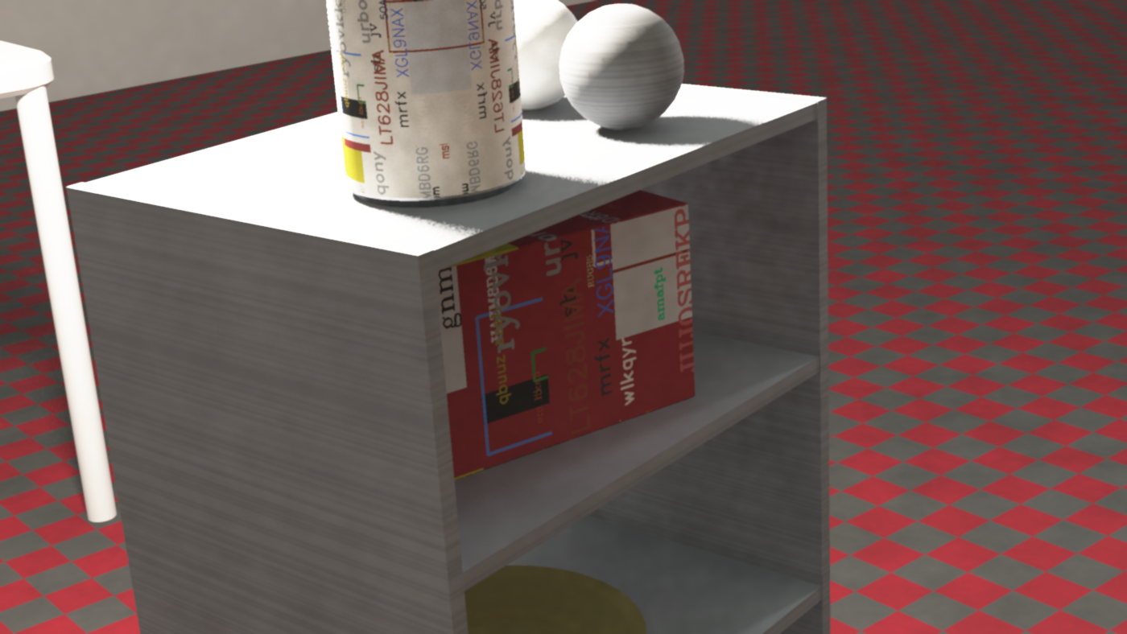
Operator: Farther one, the ball at [621, 67] or the surface at [435, 523]?
Robot: The more distant is the ball at [621, 67].
Operator: Farther one, the surface at [1075, 496] or the surface at [182, 315]?
Robot: The more distant is the surface at [1075, 496].
Operator: Farther one, the surface at [299, 516] or the surface at [767, 347]?
Robot: The more distant is the surface at [767, 347].
Operator: i need the depth for the surface at [1041, 493]
Report lengths in inches.
Robot: That's 61.3 inches.
Operator: Guess how far the surface at [1036, 471] is from the lens. Report lengths in inches.
Robot: 63.1 inches, roughly.
Operator: Q: distance between the ball at [621, 67] and the surface at [1075, 496] (inches)?
Robot: ~38.8 inches
